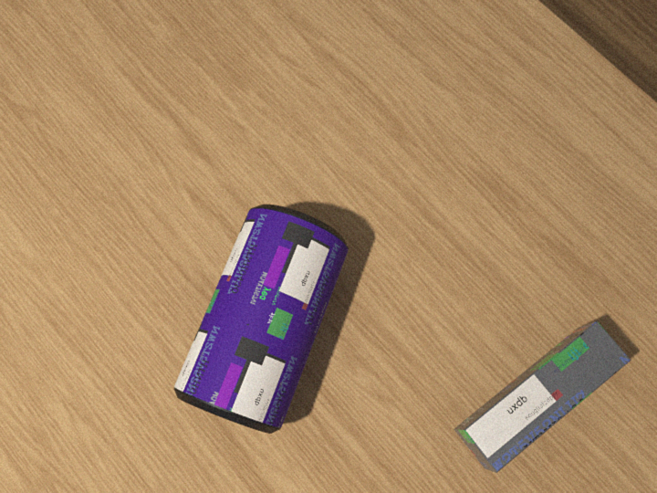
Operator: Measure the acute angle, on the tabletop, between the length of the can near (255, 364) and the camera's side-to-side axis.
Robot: Around 69°.
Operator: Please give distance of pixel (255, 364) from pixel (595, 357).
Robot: Around 19.7 cm.
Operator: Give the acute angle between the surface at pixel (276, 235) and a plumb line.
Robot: Around 81°.
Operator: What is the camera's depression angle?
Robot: Around 75°.
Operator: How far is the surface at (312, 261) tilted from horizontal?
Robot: Around 34°.
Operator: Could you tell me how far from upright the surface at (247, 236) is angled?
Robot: Around 45°.
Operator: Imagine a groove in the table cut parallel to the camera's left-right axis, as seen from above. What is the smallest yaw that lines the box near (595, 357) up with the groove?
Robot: Around 37°.
